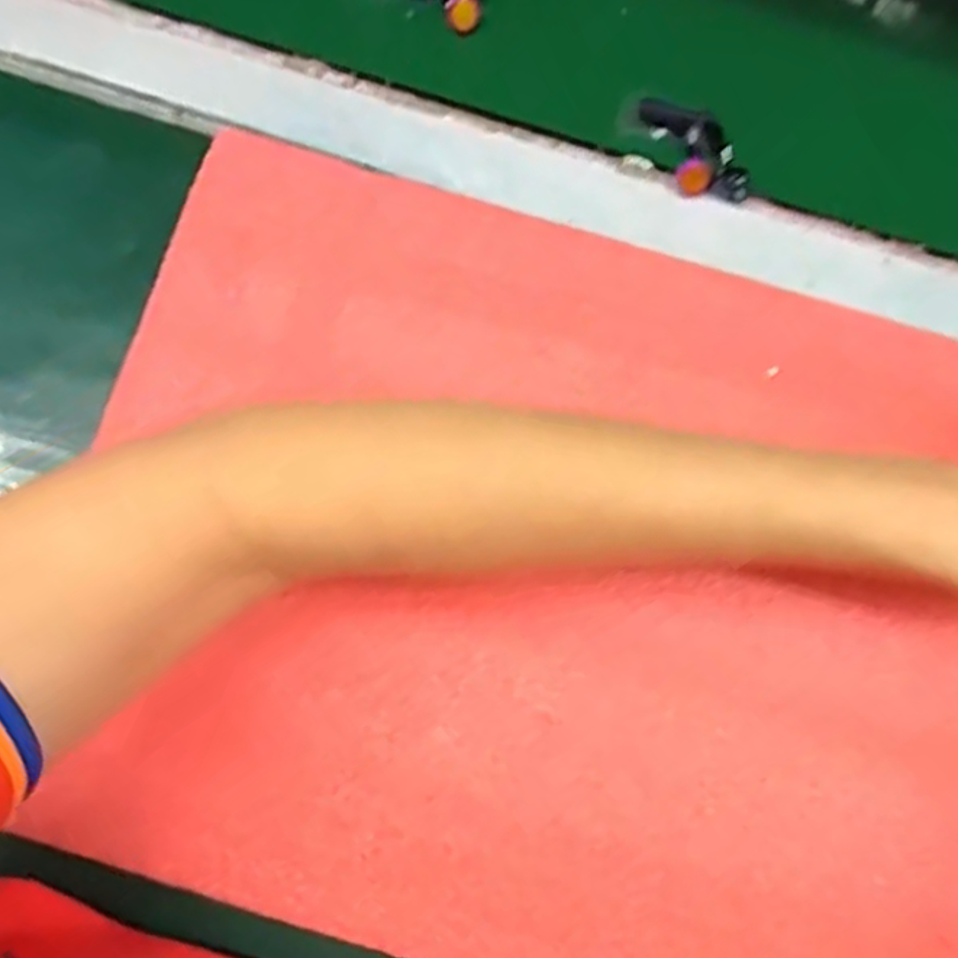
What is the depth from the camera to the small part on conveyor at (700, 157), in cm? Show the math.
Edge pixels: (636, 102), (745, 198)
Actual size across the view ≈ 5.7 cm
Size in pixels = √((745 − 636)² + (198 − 102)²) = 145 px
Focal length ≈ 880 px
Distance from the camera = focal length × actual size / size in pixels = 880 × 5.7 / 145 = 34.6 cm
